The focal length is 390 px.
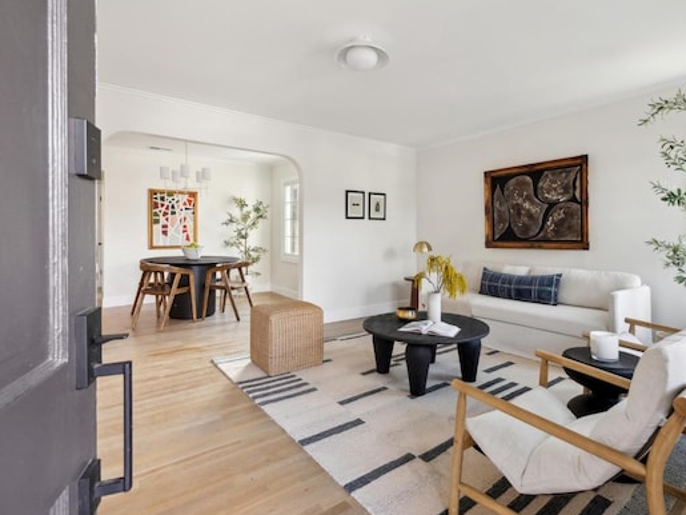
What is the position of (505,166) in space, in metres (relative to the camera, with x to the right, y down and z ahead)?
(2.00, -1.12, 4.60)

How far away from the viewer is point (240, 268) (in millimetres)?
5666

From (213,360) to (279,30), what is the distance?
2.69 m

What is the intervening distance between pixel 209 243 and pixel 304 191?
2.99 m

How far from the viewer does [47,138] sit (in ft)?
1.68

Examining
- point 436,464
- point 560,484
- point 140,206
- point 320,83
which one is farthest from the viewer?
point 140,206

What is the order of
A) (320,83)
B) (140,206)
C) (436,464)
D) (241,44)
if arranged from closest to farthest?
(436,464)
(241,44)
(320,83)
(140,206)

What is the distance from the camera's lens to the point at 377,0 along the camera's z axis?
2212 millimetres

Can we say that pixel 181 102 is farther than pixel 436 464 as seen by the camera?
Yes

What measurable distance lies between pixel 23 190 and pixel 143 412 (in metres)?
2.56

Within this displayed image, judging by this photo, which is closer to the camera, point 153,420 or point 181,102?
point 153,420

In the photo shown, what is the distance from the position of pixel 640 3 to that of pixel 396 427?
9.39ft

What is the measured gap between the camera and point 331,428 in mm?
2327

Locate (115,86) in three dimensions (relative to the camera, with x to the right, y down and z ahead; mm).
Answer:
(-2010, -1528, 3620)

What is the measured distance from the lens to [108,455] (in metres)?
2.16

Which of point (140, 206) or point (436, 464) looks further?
point (140, 206)

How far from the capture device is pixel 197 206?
6.98 meters

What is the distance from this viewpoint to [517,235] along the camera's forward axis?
14.6 feet

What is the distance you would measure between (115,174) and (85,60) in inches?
258

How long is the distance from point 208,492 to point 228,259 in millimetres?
4067

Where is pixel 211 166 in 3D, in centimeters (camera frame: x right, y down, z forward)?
(-227, -160, 698)

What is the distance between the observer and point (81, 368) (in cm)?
60

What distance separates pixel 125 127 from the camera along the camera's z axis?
3706mm
